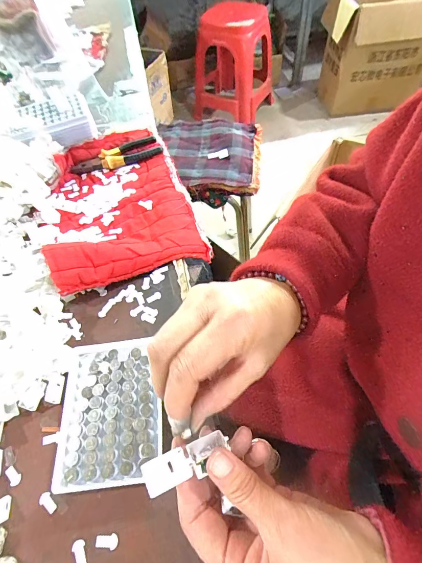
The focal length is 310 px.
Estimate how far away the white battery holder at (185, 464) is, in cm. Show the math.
Opposite edges: (144, 482), (228, 446)
Physical size across the view ≈ 5.9 cm
Size in the image = sqrt((228 - 144)^2 + (482 - 446)^2) = 91 px
Depth = focal length * physical size / size in the image = 310 * 5.9 / 91 = 20.1 cm
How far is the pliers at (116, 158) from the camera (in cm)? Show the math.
Opposite edges: (71, 173), (160, 145)
Physical size across the view ≈ 15.2 cm
Size in the image = sqrt((160 - 71)^2 + (173 - 145)^2) = 93 px
Depth = focal length * physical size / size in the image = 310 * 15.2 / 93 = 50.7 cm
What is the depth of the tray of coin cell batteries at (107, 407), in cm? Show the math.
Opposite edges: (108, 342), (108, 488)
Physical size across the view ≈ 13.9 cm
Size in the image = 488 - 342 = 146 px
Depth = focal length * physical size / size in the image = 310 * 13.9 / 146 = 29.5 cm
